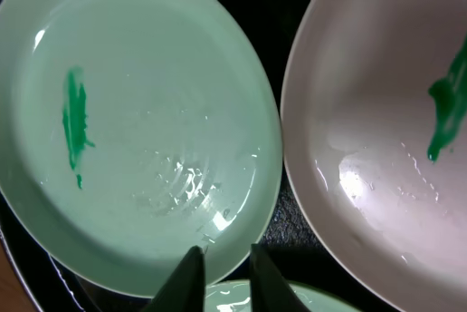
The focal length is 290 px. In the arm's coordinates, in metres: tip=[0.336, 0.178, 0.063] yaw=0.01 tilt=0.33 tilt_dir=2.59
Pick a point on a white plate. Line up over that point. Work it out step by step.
White plate: pixel (409, 217)
Going straight down, the gripper lands at: (255, 200)
Gap right in the image ≈ 0.072 m
Gap up in the image ≈ -0.001 m
Image right, in the arm's axes = (cos(yaw), sin(yaw)) = (cos(0.01), sin(0.01)) = (1.000, 0.010)
Image up, in the arm's axes = (-sin(yaw), cos(yaw)) = (-0.010, 1.000)
Move = gap right × image right + gap up × image up = 0.072 × (1.000, 0.010) + (-0.001) × (-0.010, 1.000) = (0.072, 0.000) m
New position = tip + move = (0.336, 0.178) + (0.072, 0.000) = (0.408, 0.178) m
Distance to move = √(0.072² + 0.000²) = 0.072 m
Already lined up (within 0.02 m)? 0.072 ≥ 0.02, so no
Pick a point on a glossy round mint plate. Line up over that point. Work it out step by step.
Glossy round mint plate: pixel (128, 113)
Going straight down, the gripper lands at: (255, 200)
Gap right in the image ≈ -0.075 m
Gap up in the image ≈ 0.043 m
Image right, in the arm's axes = (cos(yaw), sin(yaw)) = (cos(0.01), sin(0.01)) = (1.000, 0.010)
Image up, in the arm's axes = (-sin(yaw), cos(yaw)) = (-0.010, 1.000)
Move = gap right × image right + gap up × image up = -0.075 × (1.000, 0.010) + 0.043 × (-0.010, 1.000) = (-0.075, 0.042) m
New position = tip + move = (0.336, 0.178) + (-0.075, 0.042) = (0.261, 0.220) m
Distance to move = √((-0.075)² + 0.042²) = 0.086 m
Already lined up (within 0.02 m)? 0.086 ≥ 0.02, so no
